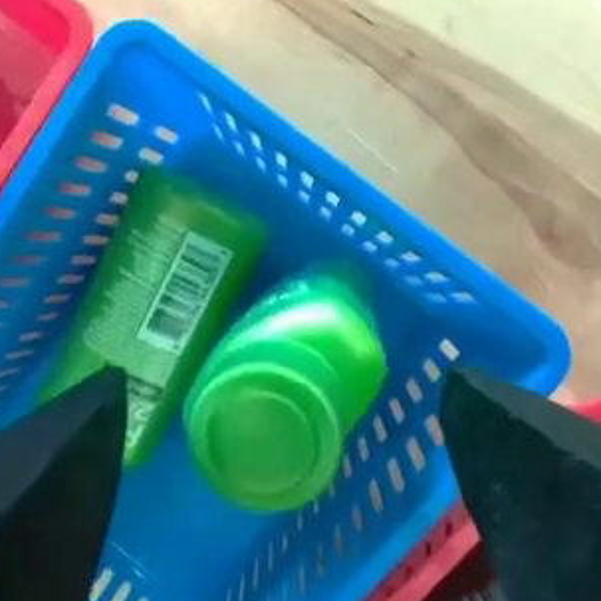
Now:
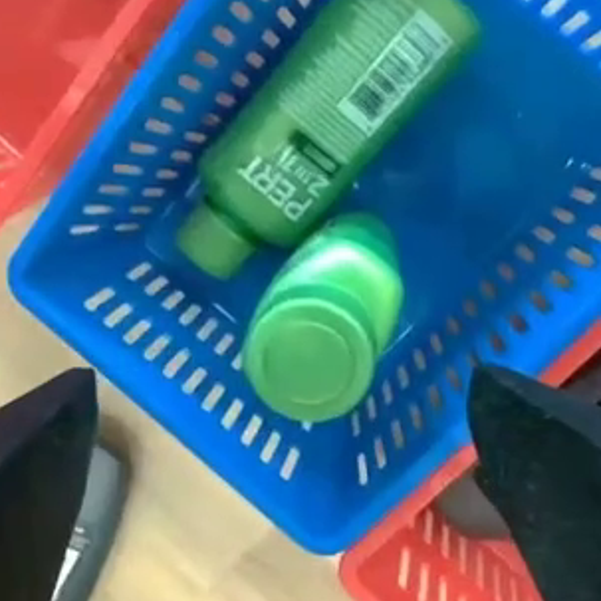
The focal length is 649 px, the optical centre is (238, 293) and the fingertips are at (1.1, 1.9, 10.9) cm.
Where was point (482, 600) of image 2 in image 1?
out of view
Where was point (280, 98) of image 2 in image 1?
[85, 336]
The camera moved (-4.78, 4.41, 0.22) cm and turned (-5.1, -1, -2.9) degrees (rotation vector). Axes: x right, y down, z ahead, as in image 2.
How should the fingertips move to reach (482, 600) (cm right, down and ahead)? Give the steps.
Same point in image 1: out of view, so can't triangulate
Estimated depth ≈ 19.1 cm
Right of the camera = (x - centre x) × depth / focal length = (482 - 238) × 19.1 / 649 = 7.2 cm
Down from the camera = (y - centre y) × depth / focal length = (600 - 293) × 19.1 / 649 = 9.0 cm
Offset = (right, down, depth) - fingertips = (7.2, 9.0, 19.1) - (1.1, 1.9, 10.9) = (6.1, 7.1, 8.2) cm
Would closing now pinch that exact spot? no
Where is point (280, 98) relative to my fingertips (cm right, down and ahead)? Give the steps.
Same point in image 1: (85, 336)
Lens distortion: small
Corrected for the turn = (85, 336) rotated by (5.1, 1, 2.9) degrees = (97, 271)
Parallax in x = 97 - 280 = -183 px
Pixels from centre = 97 - 238 = -141 px
Depth = (focal length × move right - pixels from centre × move ahead) / parallax = (649 × (-4.78) - (-141) × 0.22) / (-183) = (-3102.22 - (-31.02)) / (-183) = -3071.2 / (-183) = 16.8 cm
Right of the camera = (x - centre x) × depth / focal length = (280 - 238) × 16.8 / 649 = 1.1 cm
Down from the camera = (y - centre y) × depth / focal length = (98 - 293) × 16.8 / 649 = -5.0 cm
Offset = (right, down, depth) - fingertips = (1.1, -5.0, 16.8) - (1.1, 1.9, 10.9) = (0.0, -6.9, 5.9) cm
Would closing now pinch that exact spot? no
